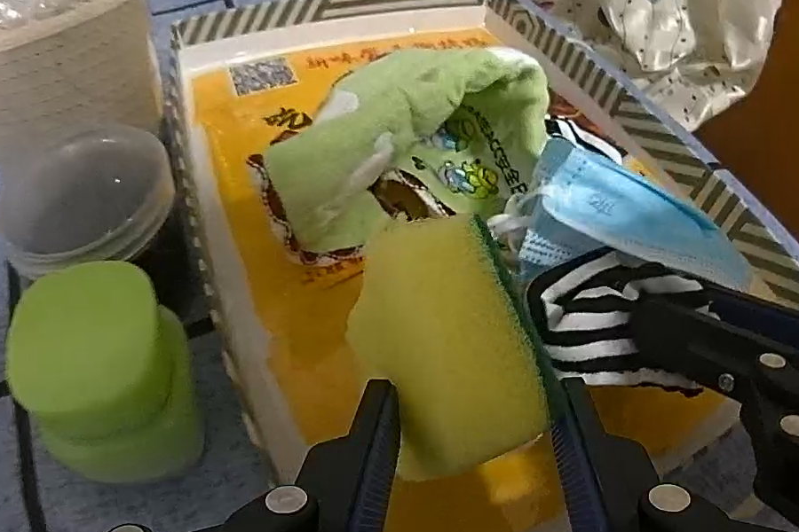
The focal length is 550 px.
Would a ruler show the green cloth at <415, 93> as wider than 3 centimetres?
Yes
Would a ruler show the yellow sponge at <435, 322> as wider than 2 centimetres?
Yes
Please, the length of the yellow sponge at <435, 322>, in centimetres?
5.3
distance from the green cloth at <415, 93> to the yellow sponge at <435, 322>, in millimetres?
100
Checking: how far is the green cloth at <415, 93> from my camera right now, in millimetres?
177
